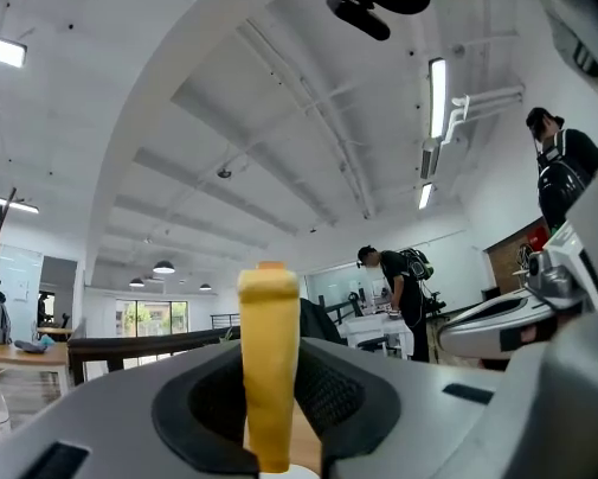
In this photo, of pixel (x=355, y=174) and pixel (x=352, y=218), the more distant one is pixel (x=352, y=218).
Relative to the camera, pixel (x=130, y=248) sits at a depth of 402 centimetres.
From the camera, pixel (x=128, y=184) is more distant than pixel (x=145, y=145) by 43 centimetres.
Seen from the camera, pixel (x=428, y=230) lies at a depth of 491 centimetres.
